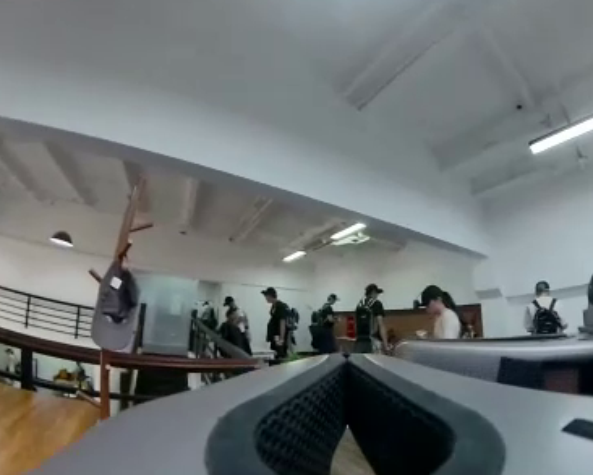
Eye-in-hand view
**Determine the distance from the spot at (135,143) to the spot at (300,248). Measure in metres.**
About 4.49 m.

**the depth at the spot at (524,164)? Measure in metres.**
About 2.35 m.

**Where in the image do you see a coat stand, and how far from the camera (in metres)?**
(123,243), 0.78 m

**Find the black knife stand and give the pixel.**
This image doesn't seem to have a black knife stand in it.

